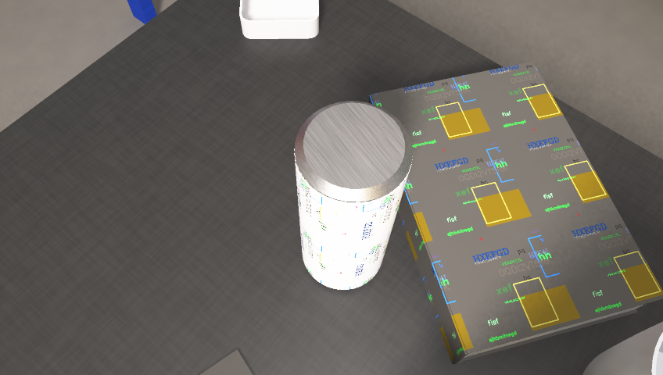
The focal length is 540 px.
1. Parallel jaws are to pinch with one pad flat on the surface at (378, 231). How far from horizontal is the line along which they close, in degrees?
Approximately 0°.
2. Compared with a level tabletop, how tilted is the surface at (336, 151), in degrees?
Approximately 0°.
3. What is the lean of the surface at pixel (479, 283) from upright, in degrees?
Approximately 90°.
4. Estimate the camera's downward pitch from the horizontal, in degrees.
Approximately 62°.
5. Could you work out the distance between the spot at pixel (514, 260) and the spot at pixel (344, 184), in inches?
Approximately 6 inches.
